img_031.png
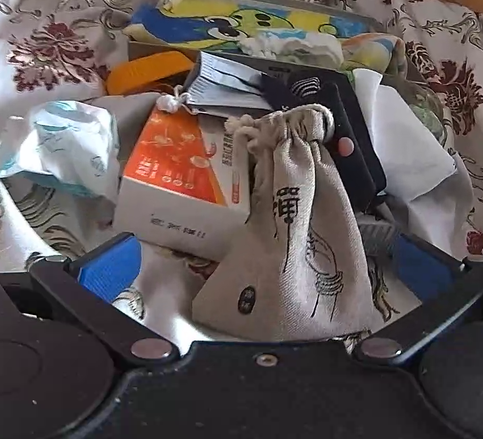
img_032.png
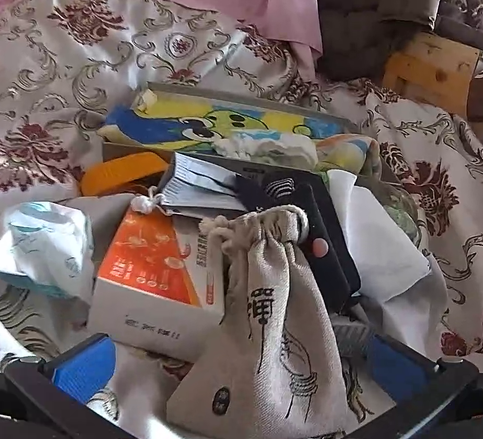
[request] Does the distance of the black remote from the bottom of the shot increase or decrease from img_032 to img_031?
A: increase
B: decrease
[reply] A
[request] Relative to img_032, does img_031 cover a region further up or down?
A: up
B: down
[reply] B
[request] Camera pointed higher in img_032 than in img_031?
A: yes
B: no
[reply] A
